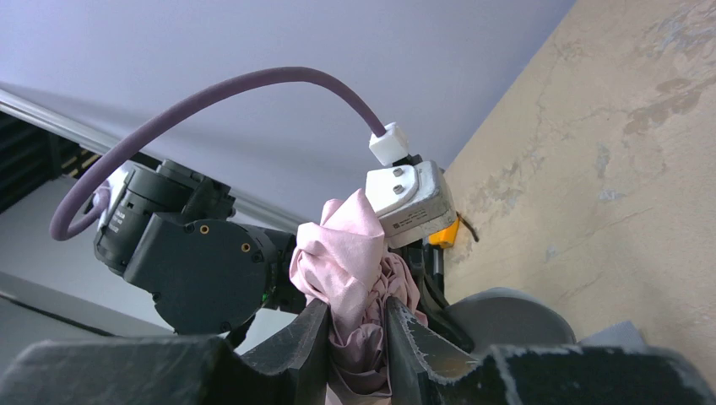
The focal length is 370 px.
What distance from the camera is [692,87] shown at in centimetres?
26.8

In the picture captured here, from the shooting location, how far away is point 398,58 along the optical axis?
59.5 cm

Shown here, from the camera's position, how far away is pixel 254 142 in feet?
2.464

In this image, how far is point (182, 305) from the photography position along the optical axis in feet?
0.576

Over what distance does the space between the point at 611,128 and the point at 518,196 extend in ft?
0.404

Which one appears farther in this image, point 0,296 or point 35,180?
point 35,180

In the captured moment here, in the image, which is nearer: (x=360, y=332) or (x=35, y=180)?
(x=360, y=332)

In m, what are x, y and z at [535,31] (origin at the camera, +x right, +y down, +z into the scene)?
(0.252, -0.258, 0.534)

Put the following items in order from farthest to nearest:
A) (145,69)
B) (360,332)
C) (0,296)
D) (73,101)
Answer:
(0,296)
(73,101)
(145,69)
(360,332)

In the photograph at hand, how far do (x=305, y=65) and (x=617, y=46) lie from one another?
17.69 inches

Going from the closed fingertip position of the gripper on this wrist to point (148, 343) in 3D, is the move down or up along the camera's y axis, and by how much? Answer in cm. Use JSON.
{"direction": "up", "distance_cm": 2.4}

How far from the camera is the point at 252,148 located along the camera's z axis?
0.763m

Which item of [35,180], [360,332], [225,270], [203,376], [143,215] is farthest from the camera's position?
[35,180]

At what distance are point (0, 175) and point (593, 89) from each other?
322.5cm

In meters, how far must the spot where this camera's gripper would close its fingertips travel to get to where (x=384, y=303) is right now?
0.023

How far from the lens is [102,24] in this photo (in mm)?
632

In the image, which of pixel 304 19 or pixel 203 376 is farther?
pixel 304 19

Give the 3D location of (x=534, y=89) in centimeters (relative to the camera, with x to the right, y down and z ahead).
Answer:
(23.4, -16.3, 50.2)

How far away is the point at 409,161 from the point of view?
0.727 ft

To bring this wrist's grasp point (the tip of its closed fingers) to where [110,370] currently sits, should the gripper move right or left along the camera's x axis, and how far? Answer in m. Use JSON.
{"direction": "left", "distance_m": 0.020}

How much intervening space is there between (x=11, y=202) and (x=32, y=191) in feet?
0.465

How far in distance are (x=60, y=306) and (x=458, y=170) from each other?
265.7 cm

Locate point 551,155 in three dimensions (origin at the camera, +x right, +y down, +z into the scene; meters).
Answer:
(0.205, -0.056, 0.398)

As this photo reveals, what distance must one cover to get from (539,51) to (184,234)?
1.802 feet

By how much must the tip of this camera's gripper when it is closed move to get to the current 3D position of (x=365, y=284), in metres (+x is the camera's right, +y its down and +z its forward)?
(0.003, -0.010, -0.023)

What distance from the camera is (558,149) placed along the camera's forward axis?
391 mm

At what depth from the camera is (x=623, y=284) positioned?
0.254 meters
